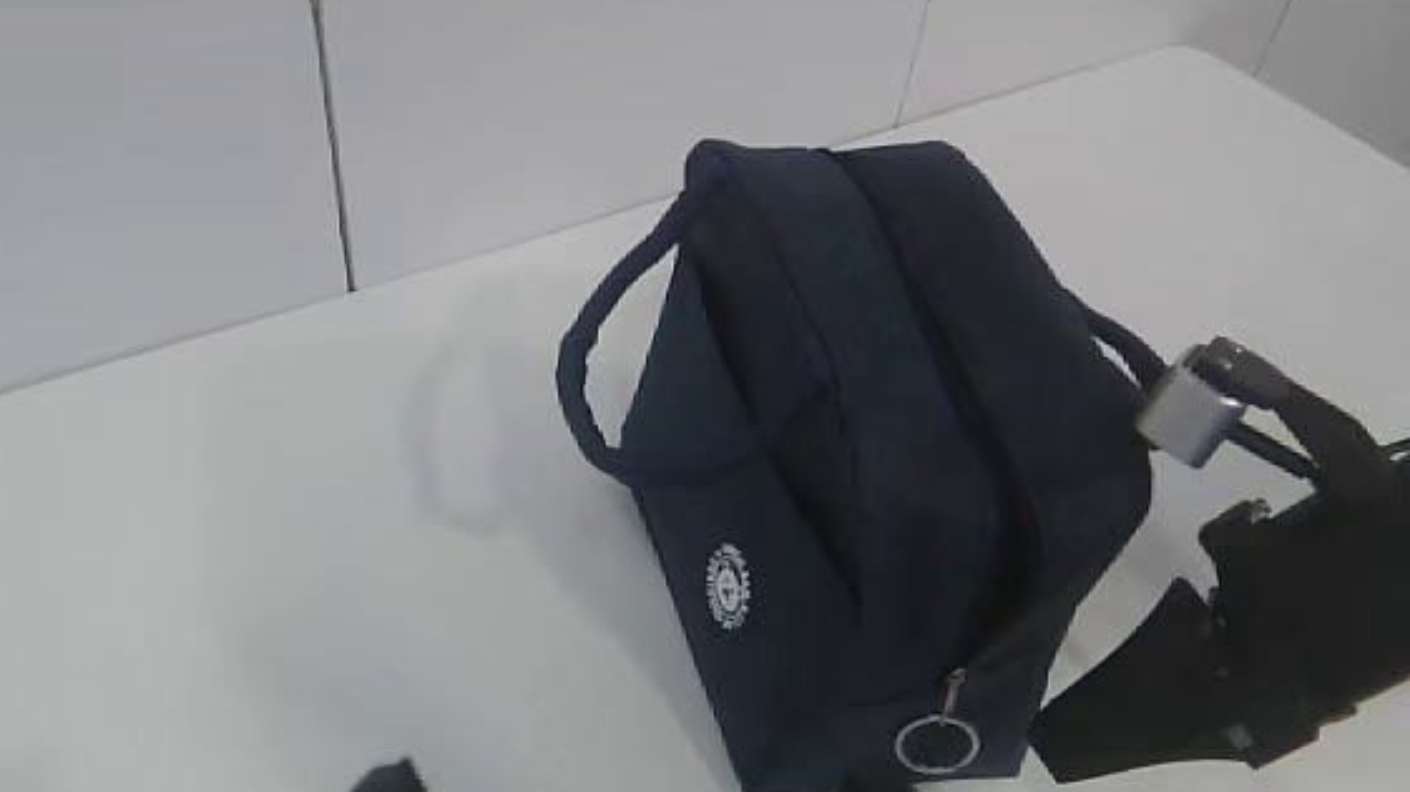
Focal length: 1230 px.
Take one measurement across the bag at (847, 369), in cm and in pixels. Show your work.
Physical span ≈ 23.8 cm
Endpoints: (743, 150), (1025, 739)
Apparent span = √((1025 - 743)² + (739 - 150)²) = 653 px
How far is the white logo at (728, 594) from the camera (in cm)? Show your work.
Physical span ≈ 3.5 cm
Endpoints: (728, 544), (728, 629)
Apparent span = 629 - 544 = 85 px
Distance = focal length · physical span / apparent span = 1230 · 3.5 / 85 = 50.6 cm
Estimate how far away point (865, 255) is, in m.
0.420
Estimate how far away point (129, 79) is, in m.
0.550
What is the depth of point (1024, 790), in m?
0.513
